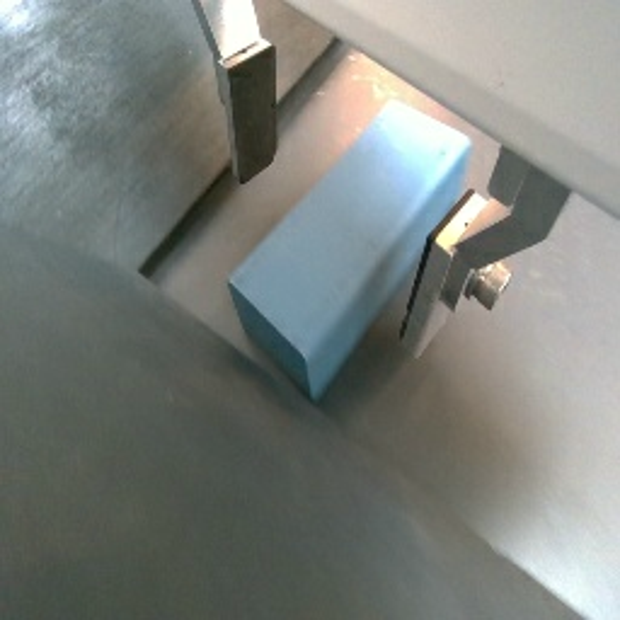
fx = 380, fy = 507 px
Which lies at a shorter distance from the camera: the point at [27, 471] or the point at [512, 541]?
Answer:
point at [27, 471]
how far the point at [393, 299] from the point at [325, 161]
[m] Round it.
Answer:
0.08
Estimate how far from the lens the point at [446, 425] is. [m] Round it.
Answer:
0.13
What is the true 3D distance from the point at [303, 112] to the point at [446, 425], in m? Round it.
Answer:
0.16
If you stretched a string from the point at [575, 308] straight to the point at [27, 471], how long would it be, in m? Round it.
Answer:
0.17
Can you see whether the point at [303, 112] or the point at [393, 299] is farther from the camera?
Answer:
point at [303, 112]
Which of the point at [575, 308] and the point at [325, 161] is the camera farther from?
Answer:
point at [325, 161]
